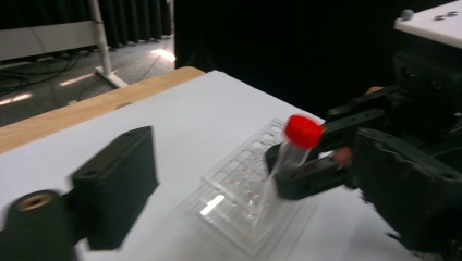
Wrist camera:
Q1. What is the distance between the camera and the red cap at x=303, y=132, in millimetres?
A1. 132 millimetres from the camera.

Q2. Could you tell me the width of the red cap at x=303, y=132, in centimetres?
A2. I'd put it at 2.0 centimetres.

